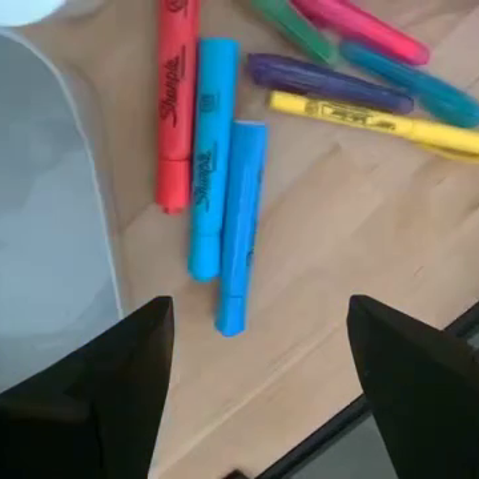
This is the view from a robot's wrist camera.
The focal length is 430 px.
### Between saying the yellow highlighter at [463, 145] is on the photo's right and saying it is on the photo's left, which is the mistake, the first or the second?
the second

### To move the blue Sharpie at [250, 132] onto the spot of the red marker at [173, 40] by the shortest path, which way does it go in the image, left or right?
left

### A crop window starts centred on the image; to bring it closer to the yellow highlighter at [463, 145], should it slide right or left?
right

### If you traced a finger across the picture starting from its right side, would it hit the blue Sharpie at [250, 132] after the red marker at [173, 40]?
no

